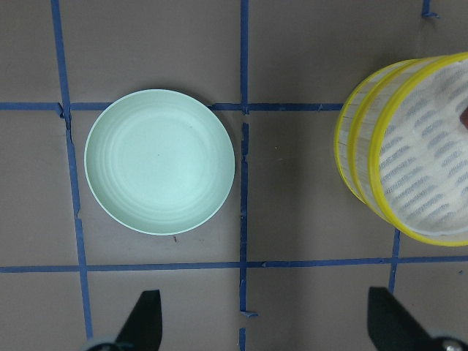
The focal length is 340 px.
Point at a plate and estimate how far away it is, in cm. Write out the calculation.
Pixel: (159, 166)
Edge pixels: (85, 162), (234, 162)
Size in pixels = 234 - 85 = 149 px
Actual size ≈ 20.2 cm
Distance = focal length * actual size / size in pixels = 340 * 20.2 / 149 = 46.1 cm
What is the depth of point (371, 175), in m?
0.38
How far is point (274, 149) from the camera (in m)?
0.50
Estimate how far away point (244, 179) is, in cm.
50.5
